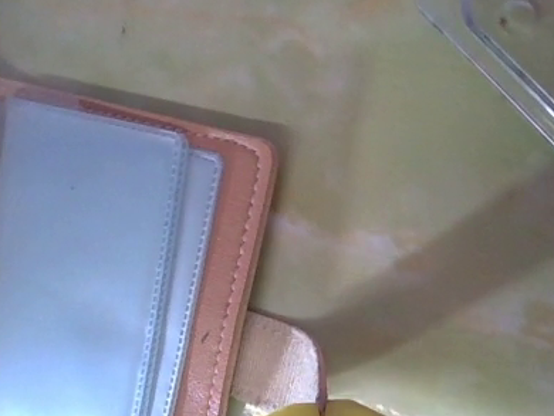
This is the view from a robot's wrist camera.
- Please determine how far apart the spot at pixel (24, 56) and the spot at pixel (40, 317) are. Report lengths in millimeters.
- It comes to 74 mm.
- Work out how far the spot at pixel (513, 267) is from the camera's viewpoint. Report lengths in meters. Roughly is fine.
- Looks like 0.11 m.
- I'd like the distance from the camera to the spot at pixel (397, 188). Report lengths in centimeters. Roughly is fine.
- 12 cm from the camera.
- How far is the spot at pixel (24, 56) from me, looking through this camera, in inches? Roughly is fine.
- It's roughly 6 in from the lens.
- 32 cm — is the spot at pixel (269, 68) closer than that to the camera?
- Yes
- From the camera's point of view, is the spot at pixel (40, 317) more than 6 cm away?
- Yes
